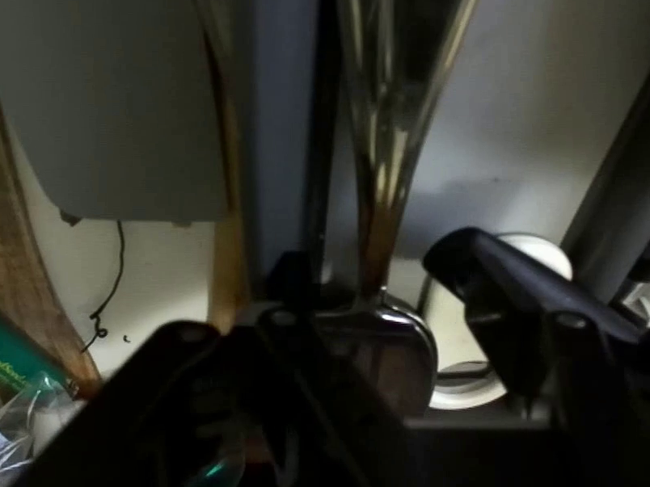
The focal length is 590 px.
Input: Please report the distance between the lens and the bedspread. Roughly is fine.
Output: not visible
